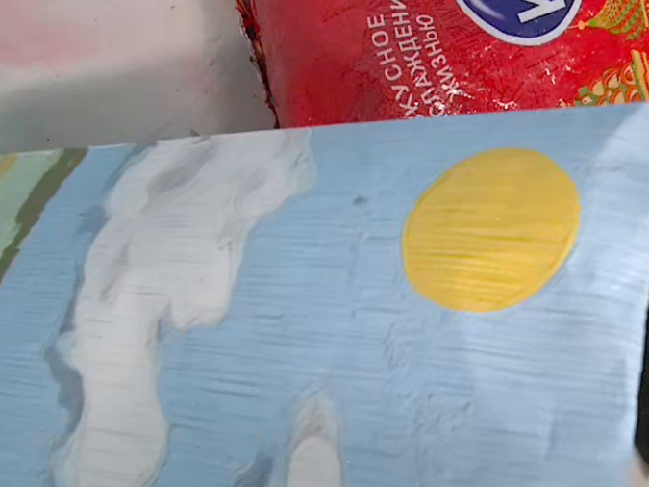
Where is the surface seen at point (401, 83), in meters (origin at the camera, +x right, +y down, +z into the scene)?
(0.034, -0.060, 0.284)

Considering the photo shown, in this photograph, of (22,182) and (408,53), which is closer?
(22,182)

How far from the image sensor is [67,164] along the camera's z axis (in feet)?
0.602

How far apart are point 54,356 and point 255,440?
0.053m

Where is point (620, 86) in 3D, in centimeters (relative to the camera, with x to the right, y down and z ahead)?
(13.2, -6.6, 28.1)

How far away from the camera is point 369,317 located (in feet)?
0.385

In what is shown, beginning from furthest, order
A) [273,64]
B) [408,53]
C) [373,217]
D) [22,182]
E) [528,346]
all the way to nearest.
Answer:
[273,64] → [408,53] → [22,182] → [373,217] → [528,346]

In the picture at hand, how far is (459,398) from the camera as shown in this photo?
0.327 feet

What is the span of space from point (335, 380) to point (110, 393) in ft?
0.158

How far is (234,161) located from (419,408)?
78 mm

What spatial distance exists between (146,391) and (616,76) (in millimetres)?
241

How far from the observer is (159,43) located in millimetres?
383

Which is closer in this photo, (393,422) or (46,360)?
(393,422)

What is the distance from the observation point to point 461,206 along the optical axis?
0.121 m

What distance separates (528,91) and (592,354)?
0.207 meters

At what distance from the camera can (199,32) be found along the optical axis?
1.260 ft

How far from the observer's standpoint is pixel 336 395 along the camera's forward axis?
11.2 centimetres

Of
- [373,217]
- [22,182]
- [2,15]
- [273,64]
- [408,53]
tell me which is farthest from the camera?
[2,15]

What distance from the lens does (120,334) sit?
0.143 m

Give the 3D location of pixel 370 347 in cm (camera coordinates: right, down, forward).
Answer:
(0.8, 1.8, 11.4)

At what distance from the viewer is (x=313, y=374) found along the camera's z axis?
0.383ft

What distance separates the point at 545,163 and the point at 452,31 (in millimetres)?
183
